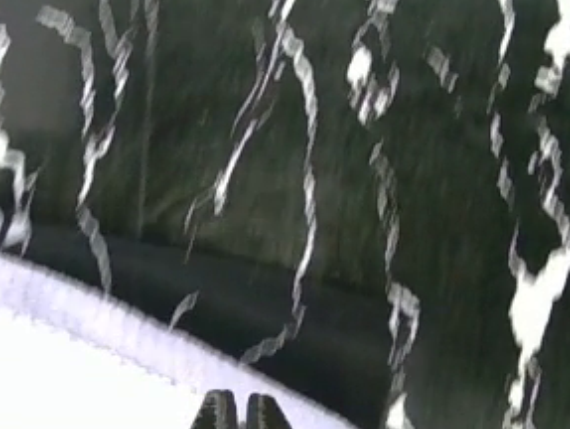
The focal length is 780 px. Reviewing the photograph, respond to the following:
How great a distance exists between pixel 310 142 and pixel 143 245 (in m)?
0.065

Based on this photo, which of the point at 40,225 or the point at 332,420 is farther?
the point at 40,225

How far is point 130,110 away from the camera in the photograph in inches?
10.19

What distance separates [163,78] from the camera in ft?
0.837

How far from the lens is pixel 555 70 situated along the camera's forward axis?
21.9cm

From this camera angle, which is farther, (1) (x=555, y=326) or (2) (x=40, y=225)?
(2) (x=40, y=225)

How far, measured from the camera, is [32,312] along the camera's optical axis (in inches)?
9.17

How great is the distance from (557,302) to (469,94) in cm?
6.3

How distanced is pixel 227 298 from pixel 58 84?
9.4cm

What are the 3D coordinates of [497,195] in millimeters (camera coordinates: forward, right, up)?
(223, 59, 5)

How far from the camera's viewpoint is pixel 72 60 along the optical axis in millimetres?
265

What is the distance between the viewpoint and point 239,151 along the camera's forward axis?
0.247 m

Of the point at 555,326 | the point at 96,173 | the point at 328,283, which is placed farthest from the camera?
the point at 96,173

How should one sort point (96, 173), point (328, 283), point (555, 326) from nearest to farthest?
1. point (555, 326)
2. point (328, 283)
3. point (96, 173)

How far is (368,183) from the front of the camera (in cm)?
23.4

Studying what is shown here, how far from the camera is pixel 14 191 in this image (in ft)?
0.896

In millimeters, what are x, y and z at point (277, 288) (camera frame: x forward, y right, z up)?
(243, -3, -23)

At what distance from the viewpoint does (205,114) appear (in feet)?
0.822

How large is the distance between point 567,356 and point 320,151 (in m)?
0.092

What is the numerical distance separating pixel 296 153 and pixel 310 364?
6.5cm

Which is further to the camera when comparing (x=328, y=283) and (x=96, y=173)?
(x=96, y=173)

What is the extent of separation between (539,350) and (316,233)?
0.073m

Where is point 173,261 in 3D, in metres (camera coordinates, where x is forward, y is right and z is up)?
(0.254, -0.036, -0.015)
